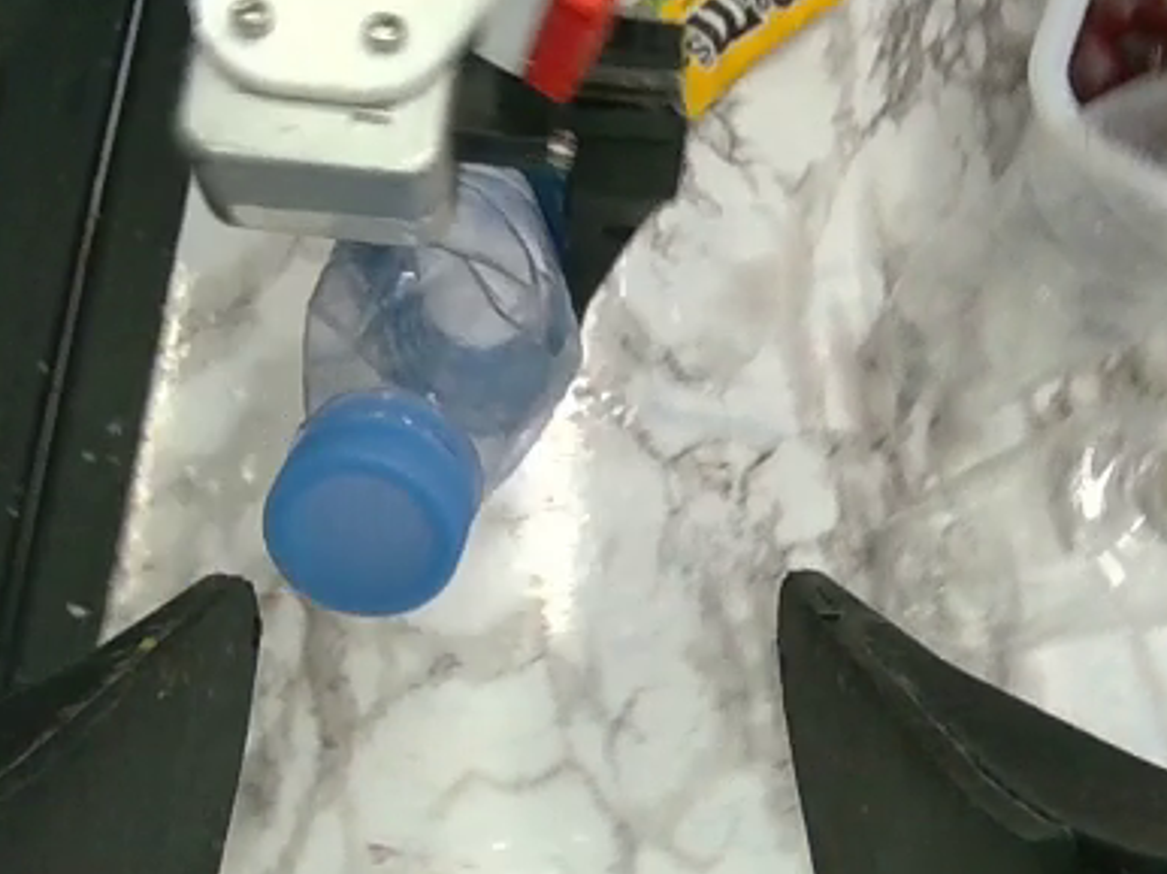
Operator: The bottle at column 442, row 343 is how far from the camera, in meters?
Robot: I'd say 0.227 m.
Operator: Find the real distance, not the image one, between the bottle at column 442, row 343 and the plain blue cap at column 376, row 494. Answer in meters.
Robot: Straight line: 0.052 m.
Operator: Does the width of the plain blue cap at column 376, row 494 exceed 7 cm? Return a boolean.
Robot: False
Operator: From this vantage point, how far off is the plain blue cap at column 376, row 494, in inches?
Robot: About 7.2 in.
